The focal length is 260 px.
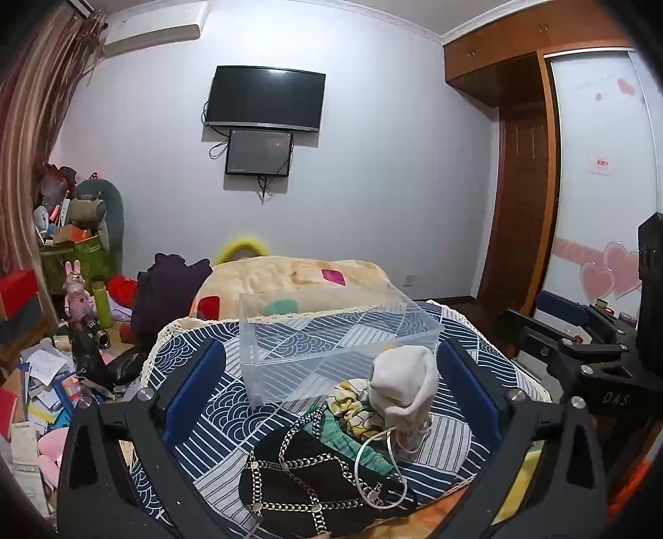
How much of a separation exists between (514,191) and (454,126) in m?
0.784

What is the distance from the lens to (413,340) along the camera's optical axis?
29.4 centimetres

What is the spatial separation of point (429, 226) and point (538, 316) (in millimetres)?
1145

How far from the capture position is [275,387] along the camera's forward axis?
0.255 metres

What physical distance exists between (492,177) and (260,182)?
211.2 centimetres

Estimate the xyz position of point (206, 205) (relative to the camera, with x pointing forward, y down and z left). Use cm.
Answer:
(145.9, -39.8, 80.0)

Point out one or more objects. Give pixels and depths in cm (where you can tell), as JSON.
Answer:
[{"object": "white drawstring pouch", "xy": [404, 388], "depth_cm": 18.3}, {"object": "clear bin", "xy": [332, 332]}]

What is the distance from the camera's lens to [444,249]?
82.00 inches

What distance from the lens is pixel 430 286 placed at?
2.162 m

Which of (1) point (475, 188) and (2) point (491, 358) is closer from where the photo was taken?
(2) point (491, 358)

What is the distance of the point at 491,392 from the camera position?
0.070 meters

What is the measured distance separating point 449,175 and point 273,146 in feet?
4.690

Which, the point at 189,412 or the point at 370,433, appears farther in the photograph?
the point at 370,433

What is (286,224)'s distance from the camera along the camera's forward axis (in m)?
1.650

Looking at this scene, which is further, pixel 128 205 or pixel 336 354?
pixel 128 205

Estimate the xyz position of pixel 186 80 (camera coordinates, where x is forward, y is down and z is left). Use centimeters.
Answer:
(113.3, -124.2, 96.6)

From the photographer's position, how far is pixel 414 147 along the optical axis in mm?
1731

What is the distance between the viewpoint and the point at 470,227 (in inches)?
83.20
